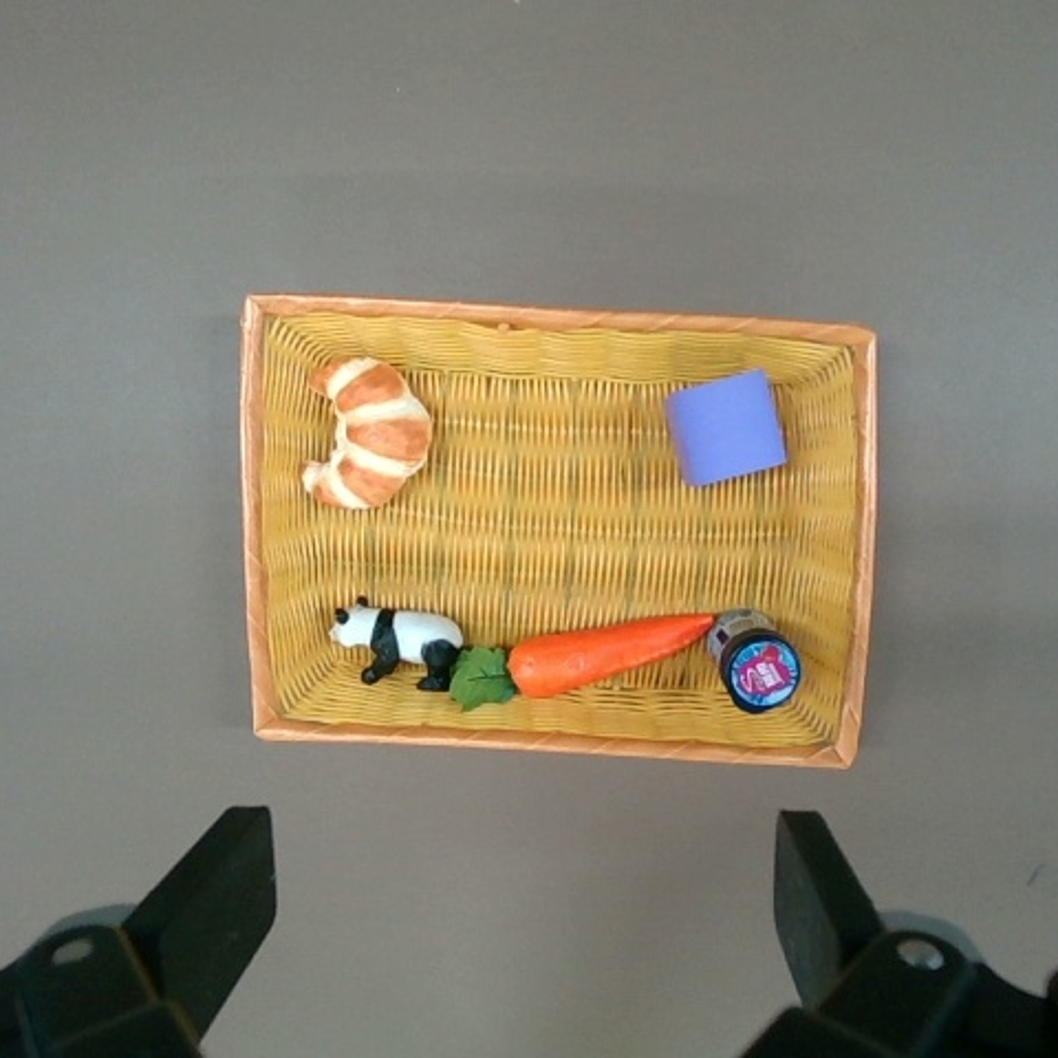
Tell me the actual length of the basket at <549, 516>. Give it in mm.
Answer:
Probably 396 mm.
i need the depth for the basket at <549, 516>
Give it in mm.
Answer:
Roughly 598 mm from the viewpoint.
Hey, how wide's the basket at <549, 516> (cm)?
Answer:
The basket at <549, 516>: about 27.9 cm.
